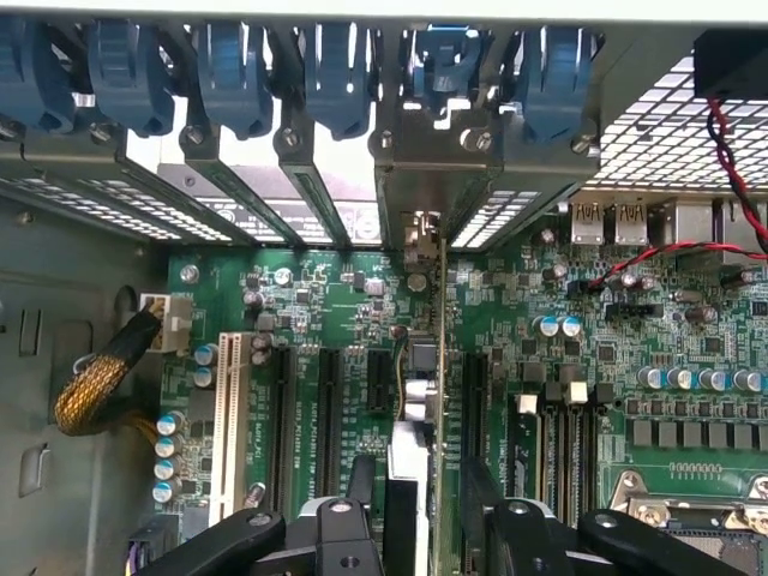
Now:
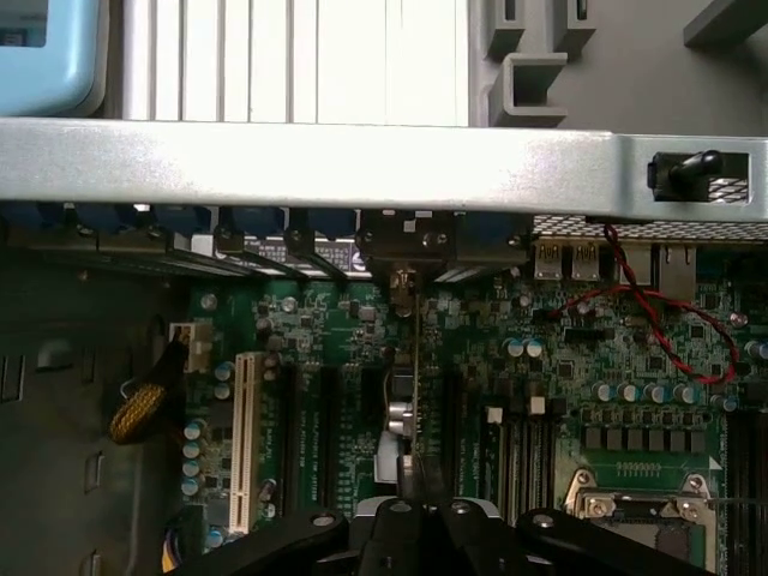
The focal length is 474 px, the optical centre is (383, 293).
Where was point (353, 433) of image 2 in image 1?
[357, 428]
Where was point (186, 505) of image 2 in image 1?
[158, 515]
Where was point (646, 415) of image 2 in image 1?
[702, 407]
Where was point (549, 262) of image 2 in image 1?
[587, 223]
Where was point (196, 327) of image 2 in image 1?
[172, 299]
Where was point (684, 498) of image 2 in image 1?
[752, 506]
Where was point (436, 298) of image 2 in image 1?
[454, 269]
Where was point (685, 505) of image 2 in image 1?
[755, 514]
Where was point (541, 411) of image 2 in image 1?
[583, 398]
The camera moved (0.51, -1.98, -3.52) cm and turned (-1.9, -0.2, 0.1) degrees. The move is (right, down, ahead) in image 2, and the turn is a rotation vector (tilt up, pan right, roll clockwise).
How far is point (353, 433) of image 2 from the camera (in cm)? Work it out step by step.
In image 1: (357, 428)
Lens distortion: small
Without the rotation = (357, 428) rotated by (1.9, 0.2, -0.1) degrees = (359, 411)
Parallax in y = 411 − 433 = -22 px
Pixels from centre = 411 − 293 = 118 px
Depth = (focal length × move down − pixels from centre × move ahead) ÷ parallax = (474 × (-1.98) − 118 × (-3.52)) ÷ (-22) = (-938.52 − (-415.36)) ÷ (-22) = -523.16 ÷ (-22) = 23.8 cm
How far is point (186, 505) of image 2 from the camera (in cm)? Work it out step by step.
In image 1: (158, 515)
Lens distortion: small
Without the rotation = (158, 515) rotated by (1.9, 0.2, -0.1) degrees = (164, 496)
Parallax in x = 164 − 186 = -22 px
Pixels from centre = 164 − 383 = -219 px
Depth = (focal length × move right − pixels from centre × move ahead) ÷ parallax = (474 × 0.51 − (-219) × (-3.52)) ÷ (-22) = (241.74 − 770.88) ÷ (-22) = -529.14 ÷ (-22) = 24.1 cm
